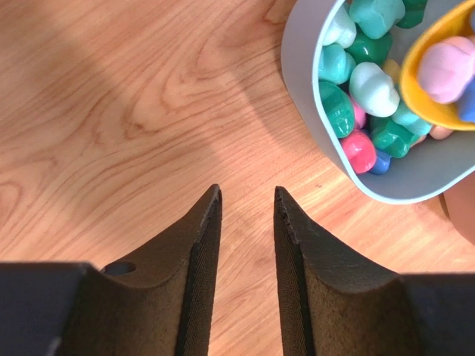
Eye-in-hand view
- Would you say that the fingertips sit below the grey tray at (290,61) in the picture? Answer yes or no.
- yes
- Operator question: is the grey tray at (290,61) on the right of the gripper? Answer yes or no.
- yes
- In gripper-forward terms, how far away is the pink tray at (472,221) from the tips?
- 2.0 centimeters
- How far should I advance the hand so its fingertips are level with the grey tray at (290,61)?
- 4.1 centimeters
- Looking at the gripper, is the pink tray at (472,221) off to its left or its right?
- right
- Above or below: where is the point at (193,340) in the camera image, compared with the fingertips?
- below
